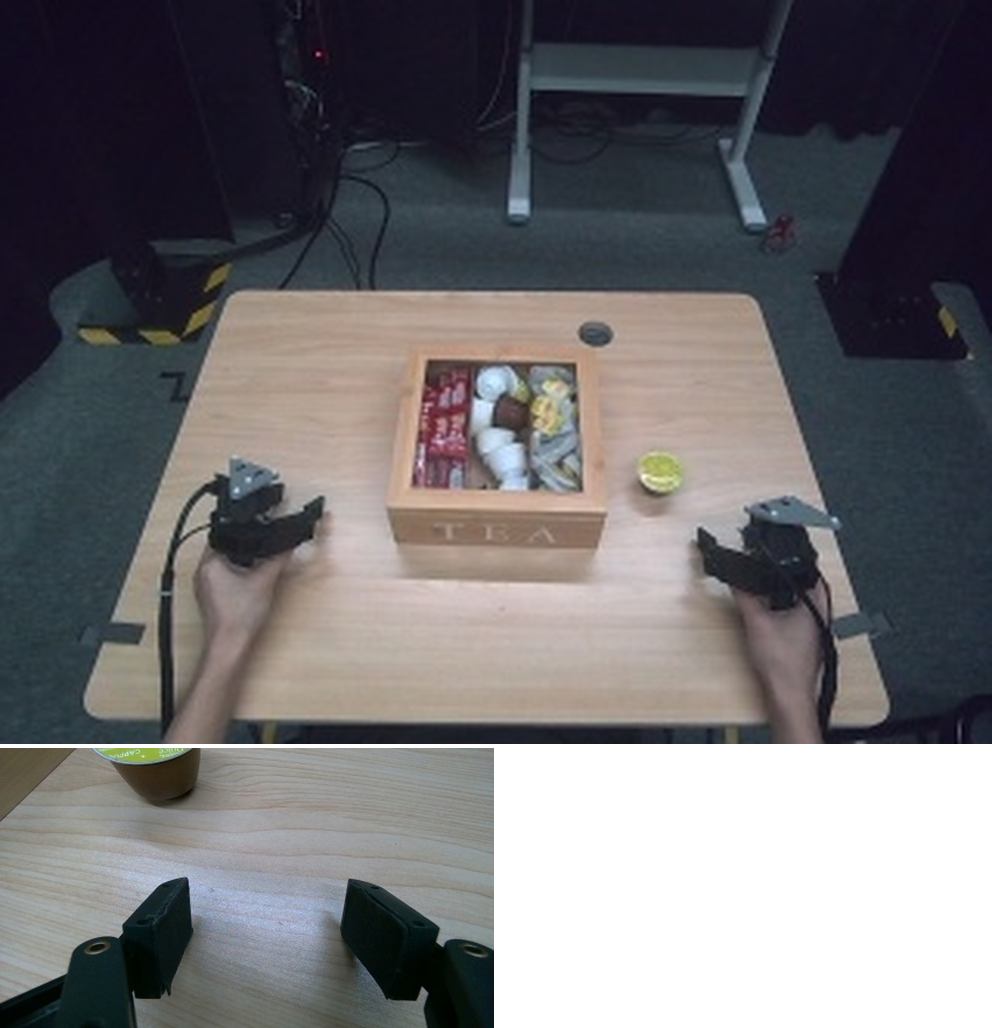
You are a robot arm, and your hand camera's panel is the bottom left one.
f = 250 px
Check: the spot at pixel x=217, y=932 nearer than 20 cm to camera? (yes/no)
Yes.

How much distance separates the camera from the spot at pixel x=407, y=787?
Roughly 0.149 m.

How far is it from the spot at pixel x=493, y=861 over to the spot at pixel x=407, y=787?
My estimate is 0.059 m.

